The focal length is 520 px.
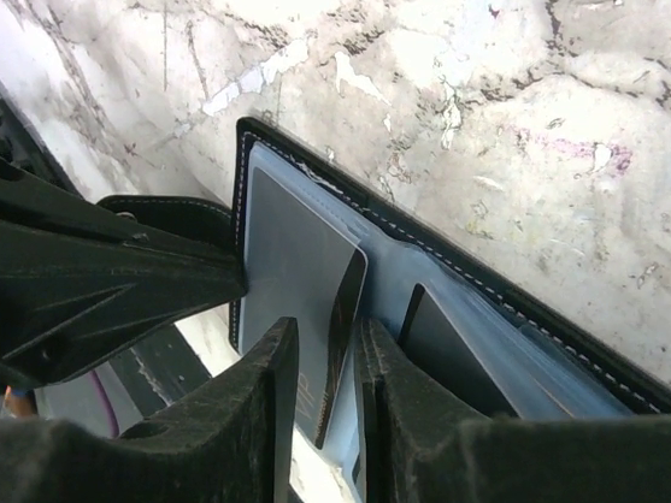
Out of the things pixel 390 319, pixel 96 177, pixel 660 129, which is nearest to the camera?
pixel 660 129

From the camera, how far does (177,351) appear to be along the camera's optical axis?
0.285 m

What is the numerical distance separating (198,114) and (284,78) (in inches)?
2.19

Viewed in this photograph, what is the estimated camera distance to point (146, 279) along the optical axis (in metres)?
0.170

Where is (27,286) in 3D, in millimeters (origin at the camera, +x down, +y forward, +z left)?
(11, 162, 95)

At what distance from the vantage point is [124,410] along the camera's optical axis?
39.9cm

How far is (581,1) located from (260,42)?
95 mm

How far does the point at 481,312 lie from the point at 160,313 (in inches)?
4.66

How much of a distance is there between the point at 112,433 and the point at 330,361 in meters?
0.293

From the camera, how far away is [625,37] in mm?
84

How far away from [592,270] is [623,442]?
2.96 inches

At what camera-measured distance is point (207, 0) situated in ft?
0.555

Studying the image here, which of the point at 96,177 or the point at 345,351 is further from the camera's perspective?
the point at 96,177

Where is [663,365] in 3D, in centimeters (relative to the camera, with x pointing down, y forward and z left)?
(2.1, 9.4, -6.1)

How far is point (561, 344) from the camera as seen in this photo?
0.106 m

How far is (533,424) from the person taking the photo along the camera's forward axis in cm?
3.3

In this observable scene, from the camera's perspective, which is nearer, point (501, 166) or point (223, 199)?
point (501, 166)

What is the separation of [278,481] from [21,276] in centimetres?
9.8

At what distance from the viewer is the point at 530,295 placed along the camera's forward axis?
0.366ft

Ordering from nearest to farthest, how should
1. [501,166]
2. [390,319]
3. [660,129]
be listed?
[660,129] → [501,166] → [390,319]

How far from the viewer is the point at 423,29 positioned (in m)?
0.113

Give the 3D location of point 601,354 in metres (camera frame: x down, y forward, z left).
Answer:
(0.020, 0.101, -0.053)

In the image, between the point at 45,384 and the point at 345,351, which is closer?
the point at 345,351
